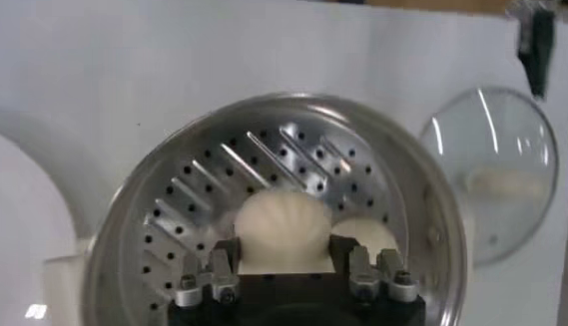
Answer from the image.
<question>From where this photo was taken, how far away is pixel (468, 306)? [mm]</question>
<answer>Maybe 561 millimeters.</answer>
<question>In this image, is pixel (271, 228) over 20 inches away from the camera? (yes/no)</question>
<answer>no</answer>
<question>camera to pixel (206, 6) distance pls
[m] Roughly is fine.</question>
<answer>Its depth is about 0.41 meters.</answer>
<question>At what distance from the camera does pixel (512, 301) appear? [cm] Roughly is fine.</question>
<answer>It's roughly 58 centimeters from the lens.</answer>
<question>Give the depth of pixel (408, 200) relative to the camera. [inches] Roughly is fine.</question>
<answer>I'd say 13 inches.</answer>
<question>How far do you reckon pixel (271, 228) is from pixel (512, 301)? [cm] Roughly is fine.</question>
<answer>Roughly 59 centimeters in a straight line.</answer>
